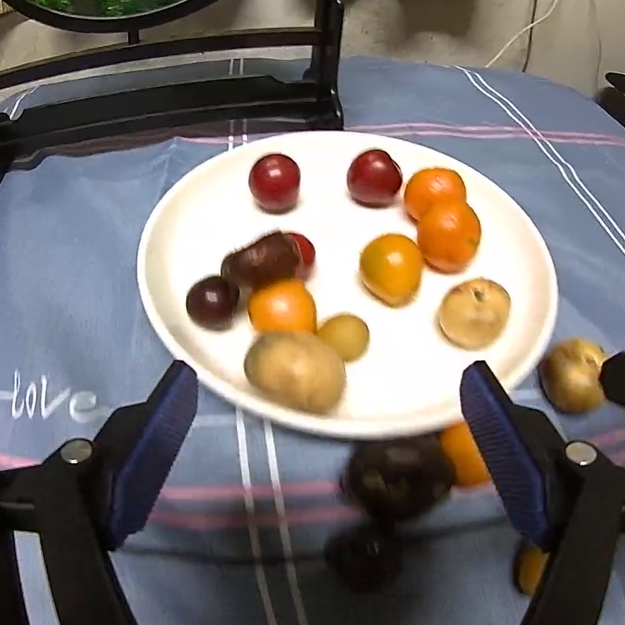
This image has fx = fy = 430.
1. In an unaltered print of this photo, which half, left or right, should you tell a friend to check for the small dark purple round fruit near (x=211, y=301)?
left
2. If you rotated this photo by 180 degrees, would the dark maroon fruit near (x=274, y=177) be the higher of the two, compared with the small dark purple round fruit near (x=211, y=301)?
no
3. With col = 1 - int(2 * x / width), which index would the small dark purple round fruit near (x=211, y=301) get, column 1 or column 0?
column 1
